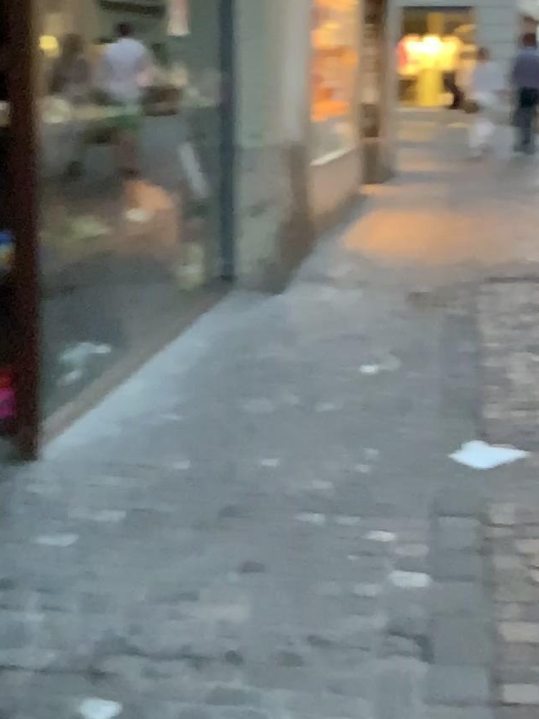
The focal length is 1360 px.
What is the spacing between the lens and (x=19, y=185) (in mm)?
4612

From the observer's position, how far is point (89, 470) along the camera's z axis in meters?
4.23

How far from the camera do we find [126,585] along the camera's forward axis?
3.32m

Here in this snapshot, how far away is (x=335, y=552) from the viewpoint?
3557mm

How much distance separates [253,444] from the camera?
178 inches

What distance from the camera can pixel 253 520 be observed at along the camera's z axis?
379 centimetres

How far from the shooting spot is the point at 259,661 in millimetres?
2914

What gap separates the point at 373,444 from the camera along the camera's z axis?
4.54m
